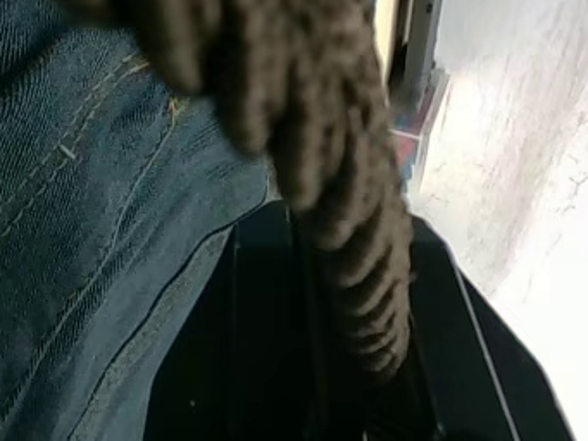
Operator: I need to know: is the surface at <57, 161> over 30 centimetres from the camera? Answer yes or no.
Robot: No
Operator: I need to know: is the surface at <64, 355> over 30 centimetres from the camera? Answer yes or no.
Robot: No
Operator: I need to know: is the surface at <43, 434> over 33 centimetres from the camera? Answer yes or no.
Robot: No
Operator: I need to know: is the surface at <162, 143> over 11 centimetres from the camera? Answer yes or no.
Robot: Yes
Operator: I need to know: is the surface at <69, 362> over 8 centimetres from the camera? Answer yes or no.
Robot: Yes
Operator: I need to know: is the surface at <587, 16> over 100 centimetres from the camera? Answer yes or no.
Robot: No
